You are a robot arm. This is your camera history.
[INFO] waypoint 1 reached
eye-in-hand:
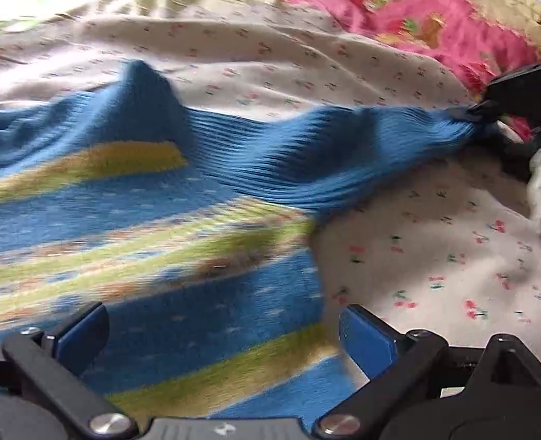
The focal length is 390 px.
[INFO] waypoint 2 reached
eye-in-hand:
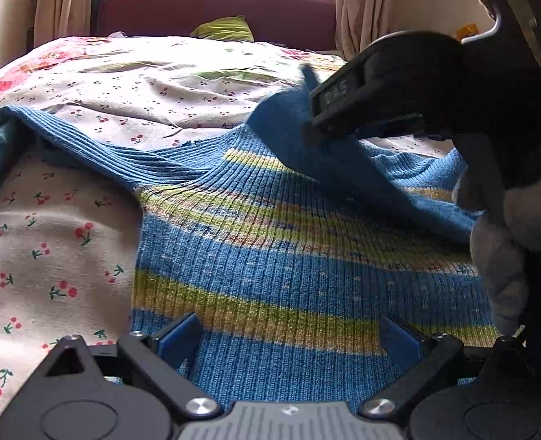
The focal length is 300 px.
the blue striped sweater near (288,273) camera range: 171 millimeters
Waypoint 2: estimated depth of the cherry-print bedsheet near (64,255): 158 millimeters
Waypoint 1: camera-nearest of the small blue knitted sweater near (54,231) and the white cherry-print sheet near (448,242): The small blue knitted sweater
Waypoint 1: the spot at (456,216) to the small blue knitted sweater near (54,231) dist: 273 millimeters
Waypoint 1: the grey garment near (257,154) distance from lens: 258 millimeters
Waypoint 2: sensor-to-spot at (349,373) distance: 135 millimeters
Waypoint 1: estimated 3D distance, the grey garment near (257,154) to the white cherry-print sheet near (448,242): 145 millimeters
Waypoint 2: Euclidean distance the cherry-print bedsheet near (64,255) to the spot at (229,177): 136 millimeters
